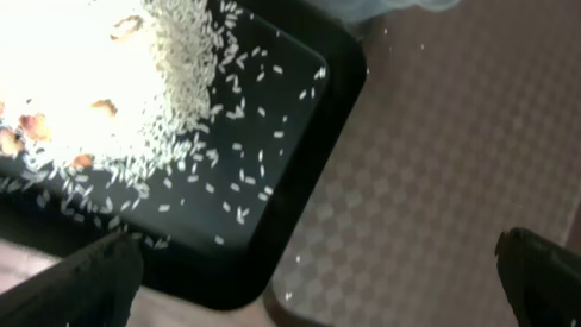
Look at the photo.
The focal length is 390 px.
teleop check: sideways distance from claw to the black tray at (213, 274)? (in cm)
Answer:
left by 6.7 centimeters
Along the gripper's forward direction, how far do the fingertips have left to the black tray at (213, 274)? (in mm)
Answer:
110 millimeters
